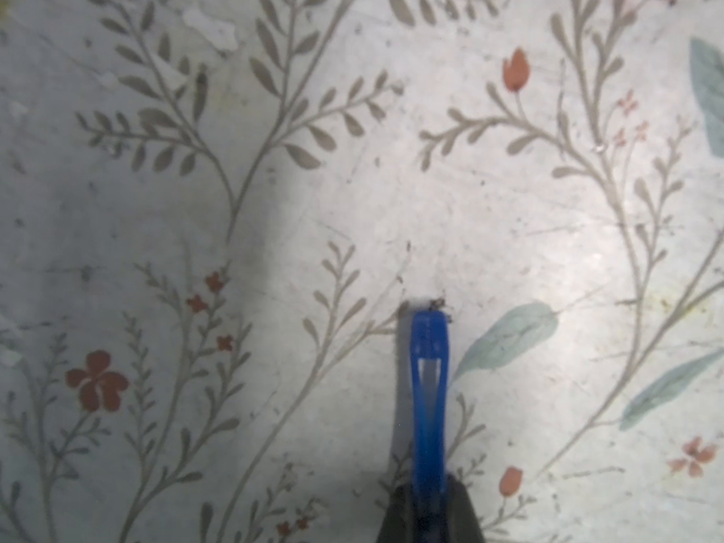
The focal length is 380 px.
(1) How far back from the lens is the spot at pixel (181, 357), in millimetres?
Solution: Around 95 millimetres.
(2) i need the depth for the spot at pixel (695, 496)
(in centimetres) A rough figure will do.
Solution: About 8 centimetres.
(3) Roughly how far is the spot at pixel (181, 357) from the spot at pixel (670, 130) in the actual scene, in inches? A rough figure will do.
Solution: Roughly 4 inches.
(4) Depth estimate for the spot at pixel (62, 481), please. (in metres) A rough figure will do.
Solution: That's 0.11 metres.
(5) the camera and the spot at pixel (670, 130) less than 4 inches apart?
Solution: Yes.
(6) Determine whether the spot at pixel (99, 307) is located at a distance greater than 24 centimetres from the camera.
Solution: No.
